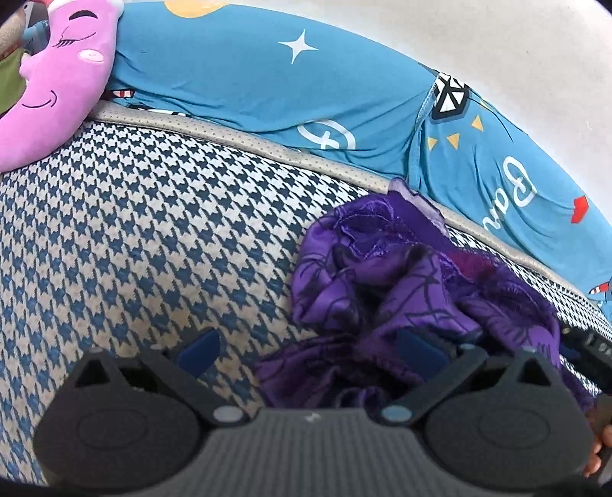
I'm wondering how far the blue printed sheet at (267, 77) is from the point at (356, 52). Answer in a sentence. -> Going straight from the point at (356, 52) to the blue printed sheet at (267, 77) covers 0.116 metres.
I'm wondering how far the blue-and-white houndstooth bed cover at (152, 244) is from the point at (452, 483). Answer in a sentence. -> Going straight from the point at (452, 483) to the blue-and-white houndstooth bed cover at (152, 244) covers 0.246 metres.
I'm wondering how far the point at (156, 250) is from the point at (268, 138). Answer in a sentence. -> Going straight from the point at (268, 138) to the point at (156, 250) covers 0.211 metres.
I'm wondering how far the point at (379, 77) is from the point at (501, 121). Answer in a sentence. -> Going straight from the point at (501, 121) to the point at (379, 77) covers 0.190 metres.
